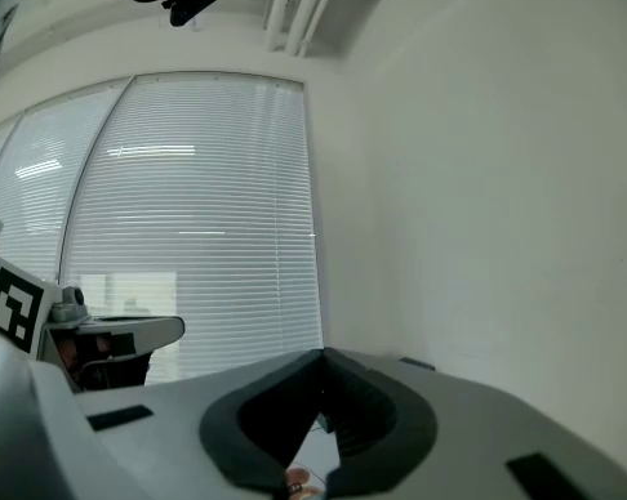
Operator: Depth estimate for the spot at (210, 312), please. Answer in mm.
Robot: 621 mm
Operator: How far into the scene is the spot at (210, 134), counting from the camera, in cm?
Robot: 76.1 cm
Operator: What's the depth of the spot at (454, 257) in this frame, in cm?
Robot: 47.8 cm
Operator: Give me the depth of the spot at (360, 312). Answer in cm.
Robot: 72.2 cm
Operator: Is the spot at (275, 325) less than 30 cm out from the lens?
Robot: No
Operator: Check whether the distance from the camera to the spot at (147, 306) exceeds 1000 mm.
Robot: No
